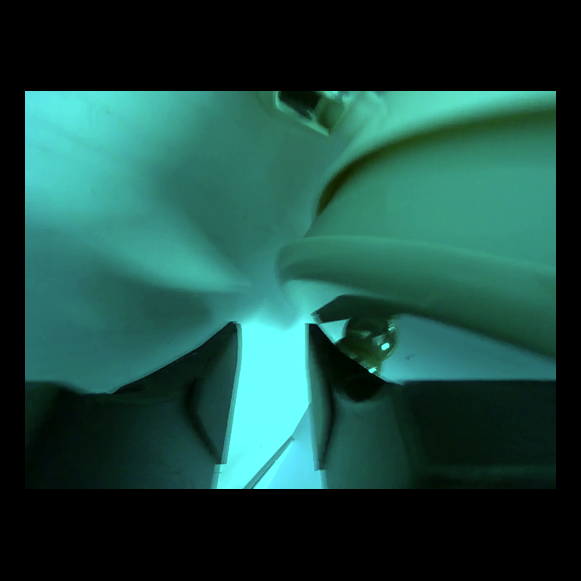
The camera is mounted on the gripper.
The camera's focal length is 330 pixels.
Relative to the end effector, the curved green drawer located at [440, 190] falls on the right.
